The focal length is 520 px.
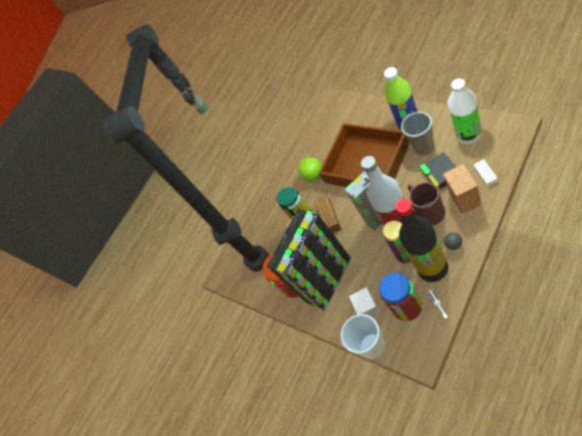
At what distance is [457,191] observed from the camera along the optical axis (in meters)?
1.21

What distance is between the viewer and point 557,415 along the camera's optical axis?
1585 mm

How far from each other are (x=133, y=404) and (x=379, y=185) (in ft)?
5.51

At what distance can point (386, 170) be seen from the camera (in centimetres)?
143.5

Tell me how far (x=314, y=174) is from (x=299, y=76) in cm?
155.1

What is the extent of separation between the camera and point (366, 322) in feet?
3.84

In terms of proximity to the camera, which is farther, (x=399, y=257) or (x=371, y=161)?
(x=399, y=257)

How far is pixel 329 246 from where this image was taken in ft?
4.08

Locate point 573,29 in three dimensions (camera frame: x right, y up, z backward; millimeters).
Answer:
(1273, 852, -2280)

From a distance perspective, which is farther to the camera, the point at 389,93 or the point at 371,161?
the point at 389,93

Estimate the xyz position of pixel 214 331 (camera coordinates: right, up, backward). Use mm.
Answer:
(-330, -497, -2285)

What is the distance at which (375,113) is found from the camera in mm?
1558

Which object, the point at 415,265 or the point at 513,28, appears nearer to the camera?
the point at 415,265

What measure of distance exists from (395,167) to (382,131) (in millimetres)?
125

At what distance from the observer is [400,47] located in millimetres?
2676

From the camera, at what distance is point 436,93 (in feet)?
7.96

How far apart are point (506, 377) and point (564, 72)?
1349mm
